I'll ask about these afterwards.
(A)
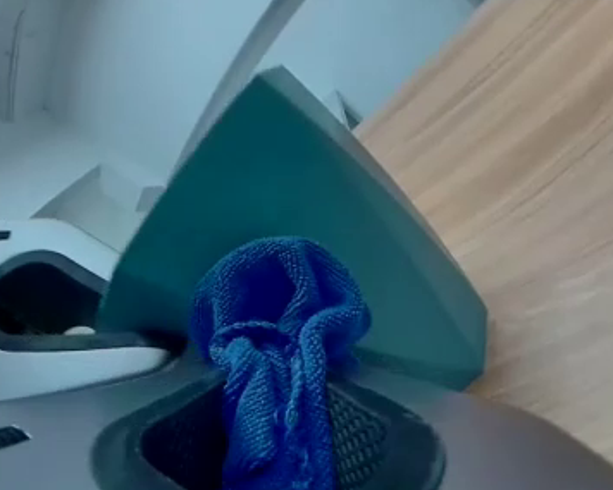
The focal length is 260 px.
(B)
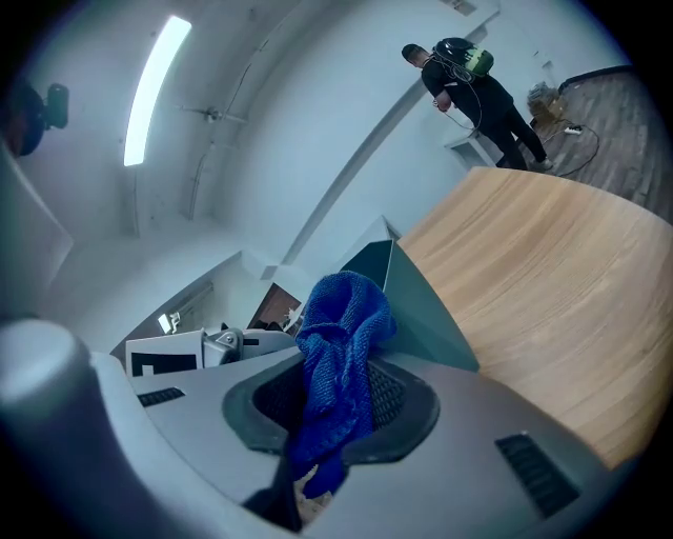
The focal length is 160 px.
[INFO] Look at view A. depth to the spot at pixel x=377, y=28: 1.55 metres.
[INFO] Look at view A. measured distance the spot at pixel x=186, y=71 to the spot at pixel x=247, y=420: 2.41 metres.
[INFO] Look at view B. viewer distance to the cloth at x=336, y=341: 0.09 metres.
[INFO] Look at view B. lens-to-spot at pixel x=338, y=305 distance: 0.10 metres.
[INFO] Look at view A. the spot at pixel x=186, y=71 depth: 1.73 metres.
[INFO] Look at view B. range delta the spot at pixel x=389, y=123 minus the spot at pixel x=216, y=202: -0.93 metres.
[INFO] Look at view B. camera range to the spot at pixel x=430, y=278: 0.49 metres.
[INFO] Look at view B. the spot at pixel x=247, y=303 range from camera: 3.67 metres.
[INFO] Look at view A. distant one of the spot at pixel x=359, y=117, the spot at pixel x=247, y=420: The spot at pixel x=359, y=117.
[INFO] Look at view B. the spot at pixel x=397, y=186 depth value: 1.85 metres.
